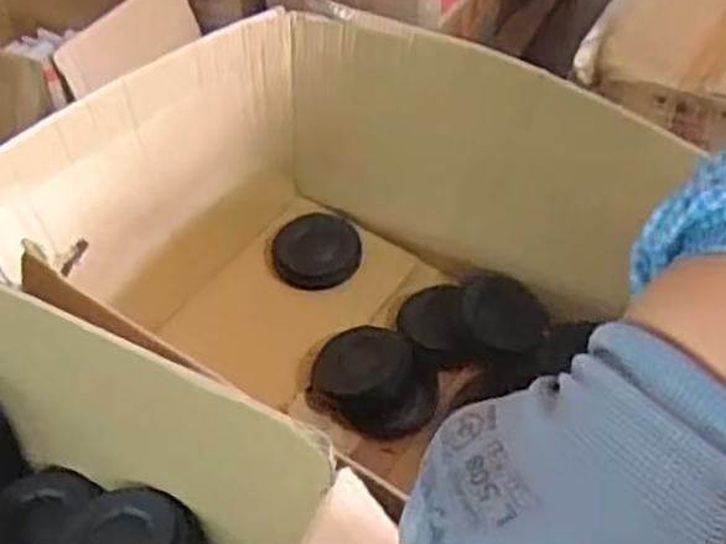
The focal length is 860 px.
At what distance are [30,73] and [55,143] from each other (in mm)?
842

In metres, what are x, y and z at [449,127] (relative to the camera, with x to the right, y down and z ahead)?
(0.115, -0.195, 1.164)

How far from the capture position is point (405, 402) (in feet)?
3.48

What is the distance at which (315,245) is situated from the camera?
120.2 centimetres

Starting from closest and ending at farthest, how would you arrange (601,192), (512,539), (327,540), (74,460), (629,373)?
(512,539)
(629,373)
(327,540)
(74,460)
(601,192)

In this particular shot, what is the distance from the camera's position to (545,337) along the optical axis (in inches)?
45.65

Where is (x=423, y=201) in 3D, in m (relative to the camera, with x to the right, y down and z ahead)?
(0.089, -0.106, 1.291)

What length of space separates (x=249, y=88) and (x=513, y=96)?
0.34m

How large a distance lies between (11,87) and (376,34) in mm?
1012

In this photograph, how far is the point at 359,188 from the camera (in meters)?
1.26

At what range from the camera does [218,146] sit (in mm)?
1130

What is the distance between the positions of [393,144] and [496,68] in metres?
0.19

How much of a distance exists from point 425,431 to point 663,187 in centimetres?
58.5

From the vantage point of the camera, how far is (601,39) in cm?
161.8

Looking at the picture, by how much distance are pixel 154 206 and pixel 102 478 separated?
40.5 centimetres

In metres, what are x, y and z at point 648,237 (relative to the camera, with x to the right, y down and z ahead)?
(0.107, -0.013, 0.330)

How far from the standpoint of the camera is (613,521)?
0.24 metres

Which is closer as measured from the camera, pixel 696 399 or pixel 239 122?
pixel 696 399

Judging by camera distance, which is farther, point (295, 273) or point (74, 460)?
point (295, 273)

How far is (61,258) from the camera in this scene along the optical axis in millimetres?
997

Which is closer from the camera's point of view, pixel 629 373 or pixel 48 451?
pixel 629 373

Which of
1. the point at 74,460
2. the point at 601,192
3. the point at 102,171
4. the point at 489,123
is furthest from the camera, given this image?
the point at 601,192

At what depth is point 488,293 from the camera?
1154mm
